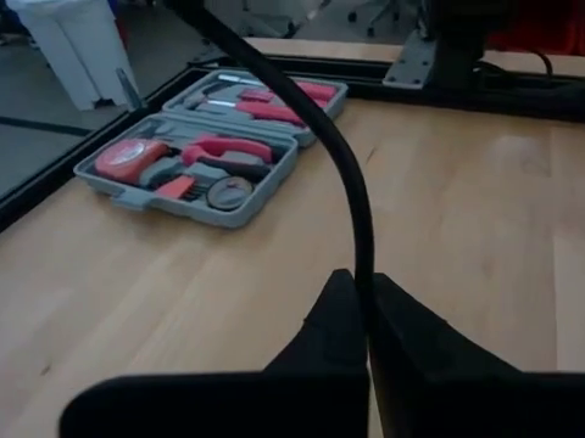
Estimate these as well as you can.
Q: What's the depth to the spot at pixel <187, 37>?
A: From where the picture was taken, the spot at pixel <187, 37> is about 316.1 centimetres away.
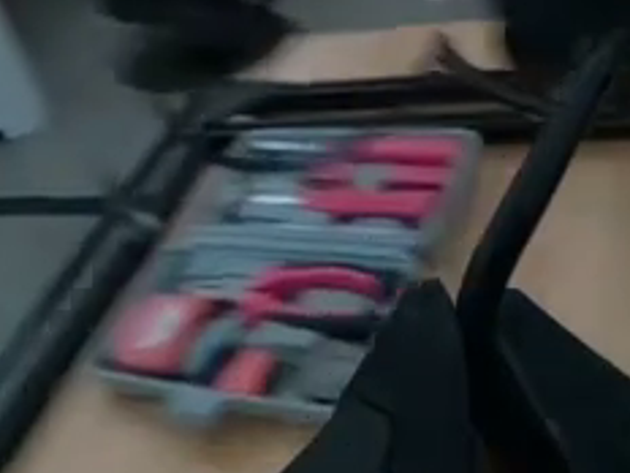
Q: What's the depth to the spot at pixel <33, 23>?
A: From where the picture was taken, the spot at pixel <33, 23> is about 338.4 centimetres away.
